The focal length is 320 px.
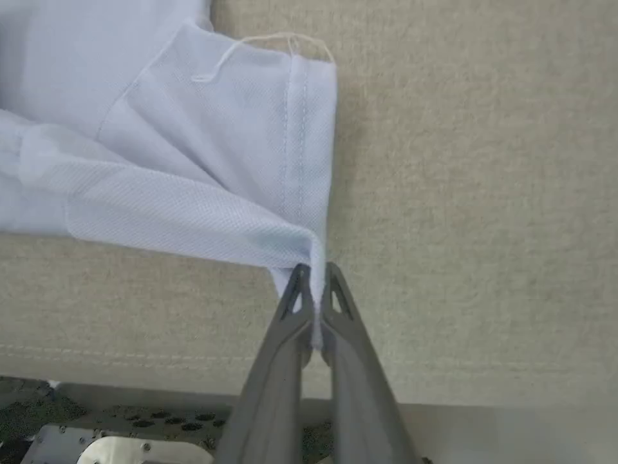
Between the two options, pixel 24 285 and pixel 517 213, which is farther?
pixel 24 285

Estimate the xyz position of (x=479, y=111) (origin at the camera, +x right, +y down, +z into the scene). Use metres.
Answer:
(0.072, -0.051, 0.131)

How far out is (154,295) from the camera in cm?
15.3

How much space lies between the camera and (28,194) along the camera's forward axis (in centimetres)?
14.8

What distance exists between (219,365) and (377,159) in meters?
0.118

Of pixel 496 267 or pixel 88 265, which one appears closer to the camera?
pixel 496 267

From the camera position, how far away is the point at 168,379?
153mm

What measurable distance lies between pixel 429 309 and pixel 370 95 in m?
0.095

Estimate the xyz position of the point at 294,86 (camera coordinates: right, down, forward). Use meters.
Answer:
(-0.006, -0.059, 0.129)

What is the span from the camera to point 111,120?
14.7 cm

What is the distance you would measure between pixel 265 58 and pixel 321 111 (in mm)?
34

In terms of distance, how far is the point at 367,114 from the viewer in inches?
5.44

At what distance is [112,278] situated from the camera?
155mm

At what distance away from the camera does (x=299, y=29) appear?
0.147m

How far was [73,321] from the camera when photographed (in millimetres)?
158

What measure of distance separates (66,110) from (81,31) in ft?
0.126
